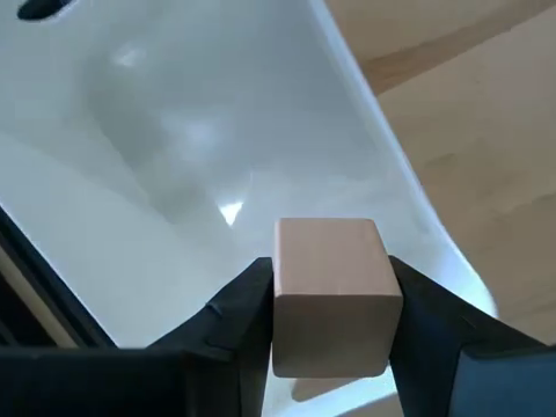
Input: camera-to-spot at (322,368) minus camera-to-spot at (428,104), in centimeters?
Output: -9.4 cm.
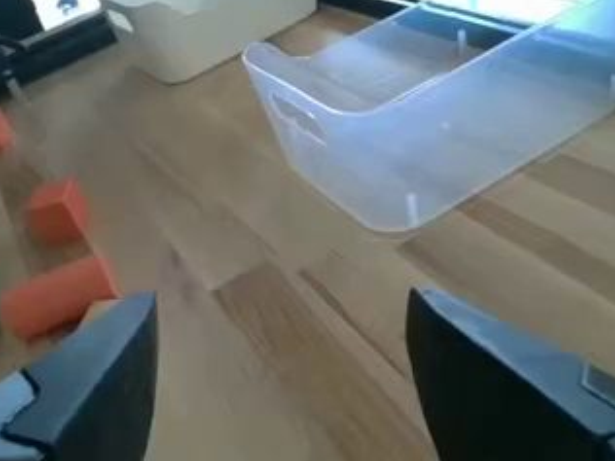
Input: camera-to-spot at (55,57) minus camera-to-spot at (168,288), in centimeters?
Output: 34.3 cm.
